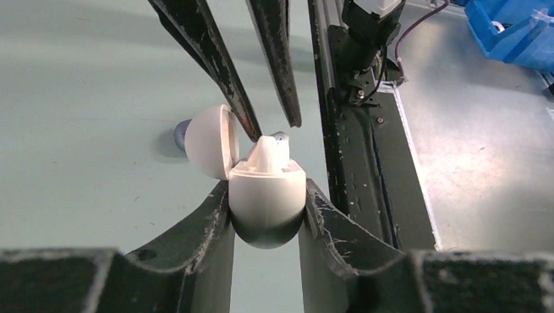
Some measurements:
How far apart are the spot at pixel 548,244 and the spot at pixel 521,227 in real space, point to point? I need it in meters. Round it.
Around 0.04 m
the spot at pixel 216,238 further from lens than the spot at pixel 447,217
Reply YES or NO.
NO
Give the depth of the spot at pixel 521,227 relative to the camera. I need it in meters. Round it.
Around 0.54 m
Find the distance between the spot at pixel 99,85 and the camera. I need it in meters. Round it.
Around 0.50 m
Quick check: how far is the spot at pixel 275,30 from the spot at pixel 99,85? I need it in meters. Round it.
Around 0.45 m
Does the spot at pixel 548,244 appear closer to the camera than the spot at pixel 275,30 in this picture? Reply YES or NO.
NO
